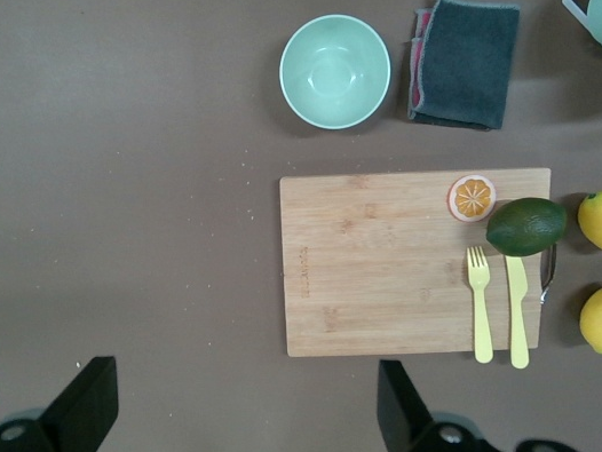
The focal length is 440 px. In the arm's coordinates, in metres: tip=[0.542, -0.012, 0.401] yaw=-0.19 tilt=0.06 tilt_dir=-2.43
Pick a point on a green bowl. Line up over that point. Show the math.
Green bowl: pixel (334, 71)
Spot straight below the gripper: (280, 206)
Error right in the picture ≈ 0.066 m
Error up in the picture ≈ 0.160 m
Picture right, in the arm's axes = (cos(yaw), sin(yaw)) = (cos(-0.19), sin(-0.19)) = (0.982, -0.189)
Picture up, in the arm's axes = (-sin(yaw), cos(yaw)) = (0.189, 0.982)
Move = error right × picture right + error up × picture up = 0.066 × (0.982, -0.189) + 0.160 × (0.189, 0.982) = (0.095, 0.145) m
New position = tip + move = (0.542, -0.012) + (0.095, 0.145) = (0.637, 0.133) m
Distance to move = √(0.095² + 0.145²) = 0.173 m
Already lined up (within 0.02 m)? 0.173 ≥ 0.02, so no
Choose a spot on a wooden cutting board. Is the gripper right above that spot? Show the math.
Wooden cutting board: pixel (413, 263)
Spot straight below the gripper: (280, 206)
Error right in the picture ≈ 0.167 m
Error up in the picture ≈ -0.075 m
Picture right, in the arm's axes = (cos(yaw), sin(yaw)) = (cos(-0.19), sin(-0.19)) = (0.982, -0.189)
Picture up, in the arm's axes = (-sin(yaw), cos(yaw)) = (0.189, 0.982)
Move = error right × picture right + error up × picture up = 0.167 × (0.982, -0.189) + (-0.075) × (0.189, 0.982) = (0.150, -0.105) m
New position = tip + move = (0.542, -0.012) + (0.150, -0.105) = (0.692, -0.117) m
Distance to move = √(0.150² + (-0.105)²) = 0.183 m
Lined up (within 0.02 m)? 0.183 ≥ 0.02, so no
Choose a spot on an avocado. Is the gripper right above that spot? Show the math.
Avocado: pixel (528, 224)
Spot straight below the gripper: (280, 206)
Error right in the picture ≈ 0.276 m
Error up in the picture ≈ -0.014 m
Picture right, in the arm's axes = (cos(yaw), sin(yaw)) = (cos(-0.19), sin(-0.19)) = (0.982, -0.189)
Picture up, in the arm's axes = (-sin(yaw), cos(yaw)) = (0.189, 0.982)
Move = error right × picture right + error up × picture up = 0.276 × (0.982, -0.189) + (-0.014) × (0.189, 0.982) = (0.268, -0.066) m
New position = tip + move = (0.542, -0.012) + (0.268, -0.066) = (0.810, -0.078) m
Distance to move = √(0.268² + (-0.066)²) = 0.276 m
Lined up (within 0.02 m)? 0.276 ≥ 0.02, so no
